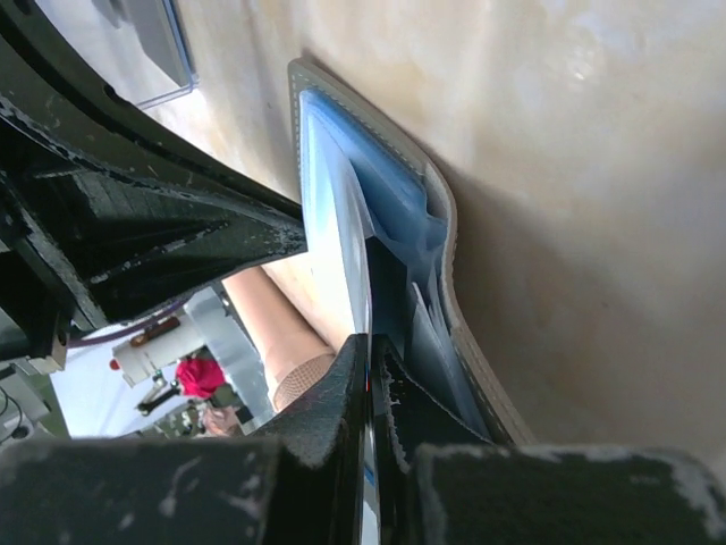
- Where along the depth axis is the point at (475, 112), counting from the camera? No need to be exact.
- approx. 4 inches
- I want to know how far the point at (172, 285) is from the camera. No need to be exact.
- approx. 7 inches
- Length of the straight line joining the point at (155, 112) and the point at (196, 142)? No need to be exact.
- approx. 3 inches
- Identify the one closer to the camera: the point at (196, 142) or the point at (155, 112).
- the point at (196, 142)
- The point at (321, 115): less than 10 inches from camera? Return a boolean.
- true
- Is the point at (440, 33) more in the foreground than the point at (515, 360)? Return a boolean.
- true
